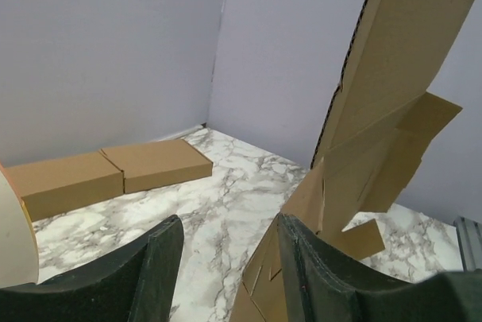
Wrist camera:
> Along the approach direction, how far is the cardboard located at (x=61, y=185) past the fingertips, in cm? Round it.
About 22cm.
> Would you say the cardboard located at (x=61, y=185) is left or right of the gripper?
Left.
